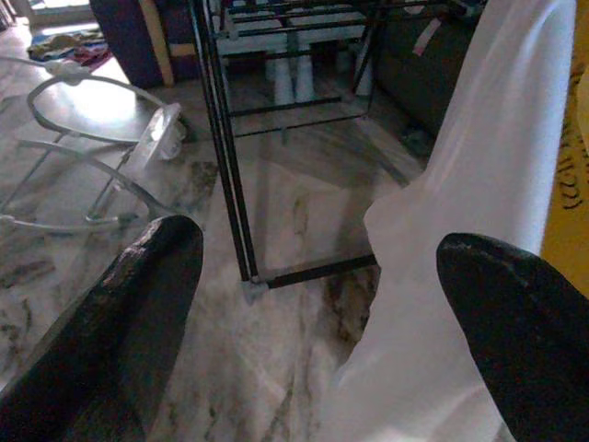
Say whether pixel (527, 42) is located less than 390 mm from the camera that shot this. yep
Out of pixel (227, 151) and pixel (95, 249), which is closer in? pixel (227, 151)
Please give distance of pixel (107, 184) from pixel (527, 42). 1177 mm
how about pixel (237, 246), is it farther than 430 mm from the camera yep
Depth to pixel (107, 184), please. 1139 mm
